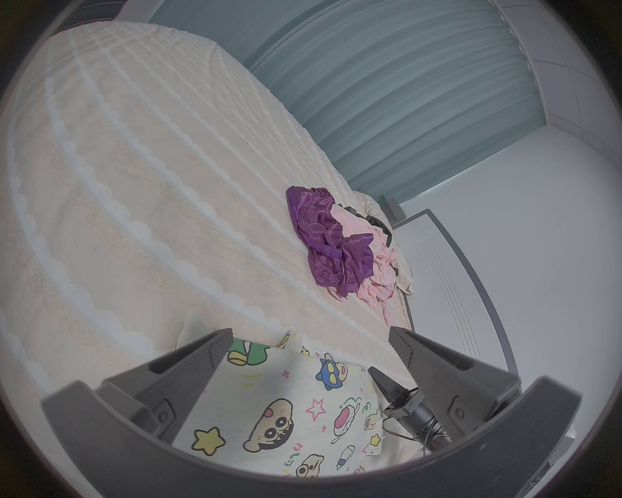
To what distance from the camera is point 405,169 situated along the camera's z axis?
1.304m

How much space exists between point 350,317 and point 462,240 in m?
1.045

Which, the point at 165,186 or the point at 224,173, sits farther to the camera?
the point at 224,173

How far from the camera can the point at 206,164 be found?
0.205 metres

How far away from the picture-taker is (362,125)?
1084 mm

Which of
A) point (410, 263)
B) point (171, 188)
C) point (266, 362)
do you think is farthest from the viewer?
point (410, 263)

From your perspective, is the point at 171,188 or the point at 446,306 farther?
the point at 446,306

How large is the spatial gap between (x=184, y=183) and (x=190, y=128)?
5.00 inches

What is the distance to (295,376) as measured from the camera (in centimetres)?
13.9

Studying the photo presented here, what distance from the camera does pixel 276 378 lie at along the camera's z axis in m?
0.123

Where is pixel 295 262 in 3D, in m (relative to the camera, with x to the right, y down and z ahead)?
(-0.024, 0.023, 0.277)

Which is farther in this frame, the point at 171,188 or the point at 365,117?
the point at 365,117

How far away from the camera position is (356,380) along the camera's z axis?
191mm

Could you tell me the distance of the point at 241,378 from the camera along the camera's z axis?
0.336ft

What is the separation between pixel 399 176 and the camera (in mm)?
1371

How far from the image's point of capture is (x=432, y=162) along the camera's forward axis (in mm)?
1199

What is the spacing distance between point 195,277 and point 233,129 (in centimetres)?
33.1

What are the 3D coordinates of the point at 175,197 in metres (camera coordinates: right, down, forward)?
(-0.150, -0.057, 0.152)

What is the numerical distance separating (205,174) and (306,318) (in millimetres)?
253

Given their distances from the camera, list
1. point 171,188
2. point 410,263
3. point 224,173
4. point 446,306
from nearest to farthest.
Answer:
point 171,188 < point 224,173 < point 446,306 < point 410,263

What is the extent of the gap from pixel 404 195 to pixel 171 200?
1.763 m

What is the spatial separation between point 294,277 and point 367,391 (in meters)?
0.204

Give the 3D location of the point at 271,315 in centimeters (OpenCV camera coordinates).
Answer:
(-4.7, 8.0, 19.4)
